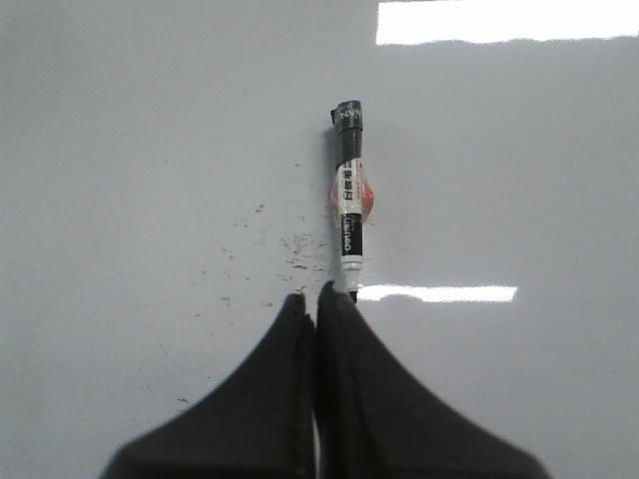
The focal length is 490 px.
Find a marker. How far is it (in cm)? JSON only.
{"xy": [351, 195], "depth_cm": 32.3}
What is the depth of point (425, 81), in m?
0.367
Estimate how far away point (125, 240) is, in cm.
34.2
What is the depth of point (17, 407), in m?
0.319
